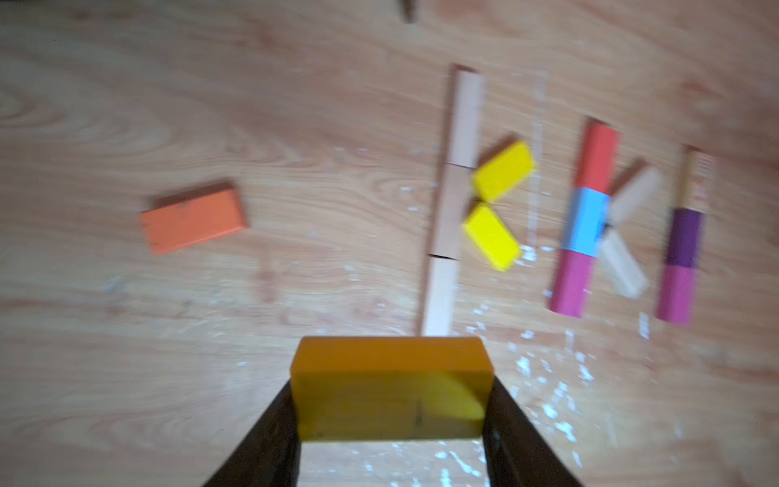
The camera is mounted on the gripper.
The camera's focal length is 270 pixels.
The real-world width of the orange block at <194, 219> is close to 0.029 metres.
The 3D distance between the orange block at <194, 219> and the yellow block at <392, 388> comes to 0.191 metres.
Comparing the yellow block at <392, 388> with the orange block at <194, 219>, the object at greater depth is the orange block.
